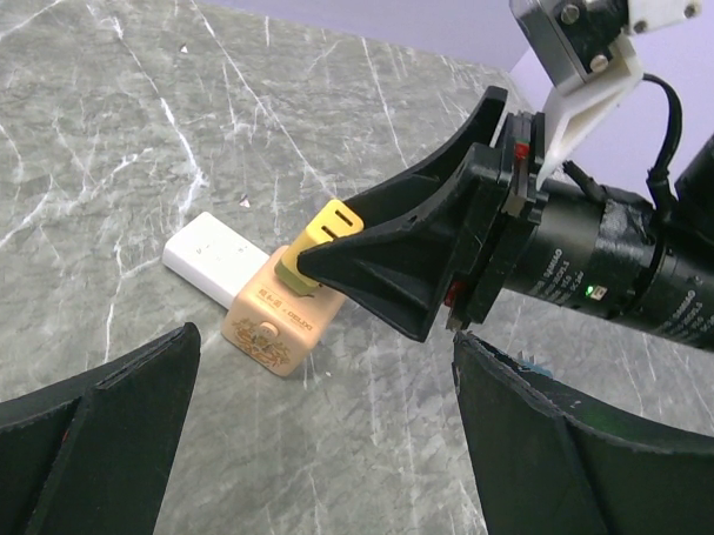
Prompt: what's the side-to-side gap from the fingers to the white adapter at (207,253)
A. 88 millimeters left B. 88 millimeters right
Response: A.

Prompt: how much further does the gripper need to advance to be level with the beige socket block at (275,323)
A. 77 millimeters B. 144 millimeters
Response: A.

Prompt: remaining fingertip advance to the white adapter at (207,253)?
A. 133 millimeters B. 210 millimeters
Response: A.

